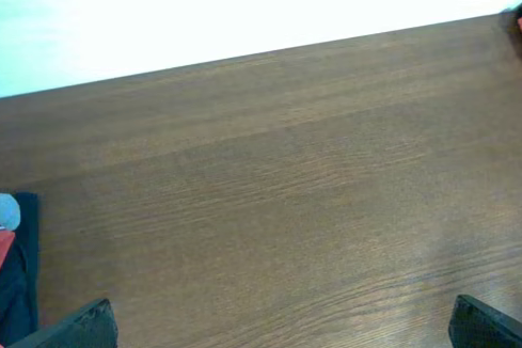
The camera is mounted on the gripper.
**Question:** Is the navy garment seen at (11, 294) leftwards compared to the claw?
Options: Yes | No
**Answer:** Yes

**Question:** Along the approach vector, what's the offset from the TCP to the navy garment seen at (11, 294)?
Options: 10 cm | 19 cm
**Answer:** 19 cm

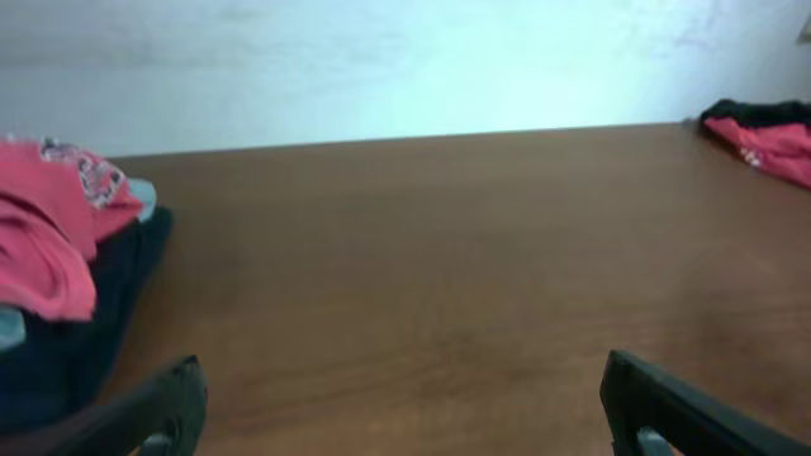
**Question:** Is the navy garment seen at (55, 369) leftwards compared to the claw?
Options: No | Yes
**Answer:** Yes

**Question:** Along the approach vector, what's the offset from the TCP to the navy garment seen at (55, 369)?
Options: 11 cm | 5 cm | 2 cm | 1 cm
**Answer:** 11 cm

